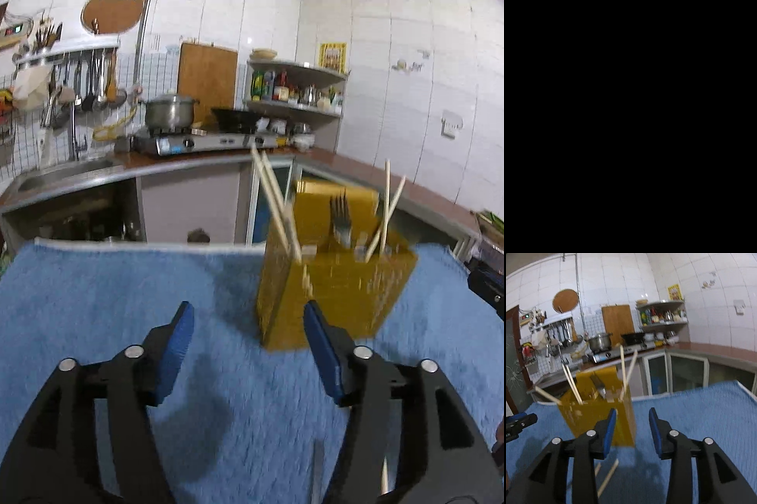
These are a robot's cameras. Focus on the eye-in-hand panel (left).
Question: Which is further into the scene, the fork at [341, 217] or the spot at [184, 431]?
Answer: fork at [341, 217]

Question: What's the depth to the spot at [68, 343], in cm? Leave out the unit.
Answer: 20.1

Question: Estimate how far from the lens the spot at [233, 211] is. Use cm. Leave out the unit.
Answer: 131.2

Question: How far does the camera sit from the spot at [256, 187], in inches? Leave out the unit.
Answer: 48.8

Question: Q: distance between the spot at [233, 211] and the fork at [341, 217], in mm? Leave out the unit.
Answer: 1101

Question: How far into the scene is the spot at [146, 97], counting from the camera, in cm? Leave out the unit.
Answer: 106.6

